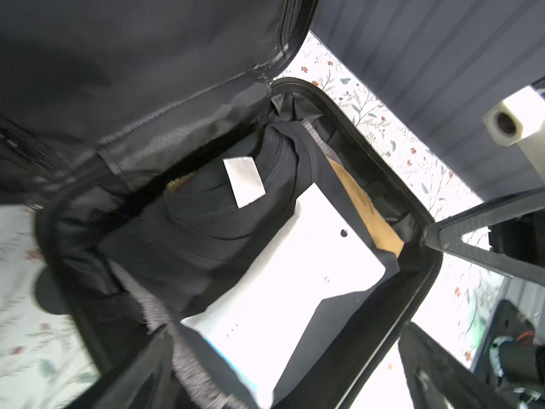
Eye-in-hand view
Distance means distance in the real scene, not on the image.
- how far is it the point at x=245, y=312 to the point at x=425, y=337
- 14.9 cm
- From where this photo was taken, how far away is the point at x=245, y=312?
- 19.9 cm
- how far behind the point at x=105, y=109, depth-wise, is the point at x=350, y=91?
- 28.4 cm
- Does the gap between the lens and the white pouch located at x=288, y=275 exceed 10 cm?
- yep
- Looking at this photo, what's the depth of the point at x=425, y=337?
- 7.9 cm
